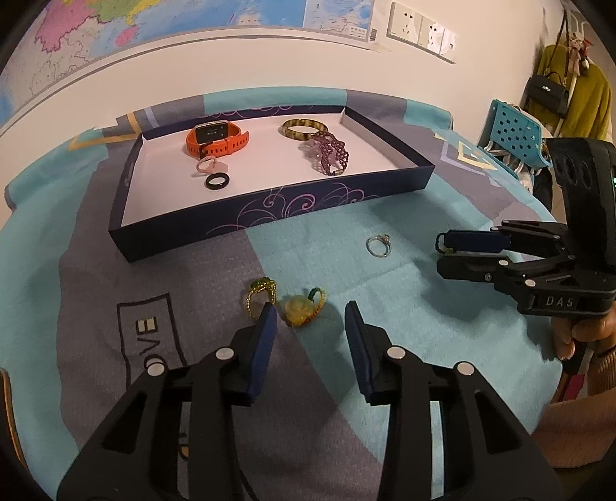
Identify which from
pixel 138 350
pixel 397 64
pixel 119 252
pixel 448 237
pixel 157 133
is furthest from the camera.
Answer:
pixel 397 64

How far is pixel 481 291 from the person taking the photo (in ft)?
0.51

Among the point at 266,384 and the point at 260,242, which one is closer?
the point at 266,384

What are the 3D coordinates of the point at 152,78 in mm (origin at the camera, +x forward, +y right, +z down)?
(220, -232, -251)

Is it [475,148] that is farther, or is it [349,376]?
[475,148]

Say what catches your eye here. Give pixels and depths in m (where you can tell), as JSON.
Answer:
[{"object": "navy tray", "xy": [320, 204], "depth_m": 0.186}, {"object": "dark-red bead bracelet", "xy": [331, 152]}, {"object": "gold-green ring", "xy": [260, 295]}, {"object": "silver ring", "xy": [378, 246]}, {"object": "yellow stone ring", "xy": [302, 310]}, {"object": "black ring", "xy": [218, 180]}]

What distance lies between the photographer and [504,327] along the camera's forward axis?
0.436 feet

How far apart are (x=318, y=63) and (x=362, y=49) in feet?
0.33

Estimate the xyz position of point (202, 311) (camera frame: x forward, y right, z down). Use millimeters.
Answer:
(123, -62, 36)

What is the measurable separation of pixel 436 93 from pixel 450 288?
571 millimetres

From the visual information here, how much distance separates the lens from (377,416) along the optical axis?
0.10m

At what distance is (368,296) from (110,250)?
194 mm

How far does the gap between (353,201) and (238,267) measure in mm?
113

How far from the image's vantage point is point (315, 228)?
0.581 ft

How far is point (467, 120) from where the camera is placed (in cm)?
56.9

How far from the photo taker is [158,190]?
7.20 inches

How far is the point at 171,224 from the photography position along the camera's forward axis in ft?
0.44

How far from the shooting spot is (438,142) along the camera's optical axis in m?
0.37
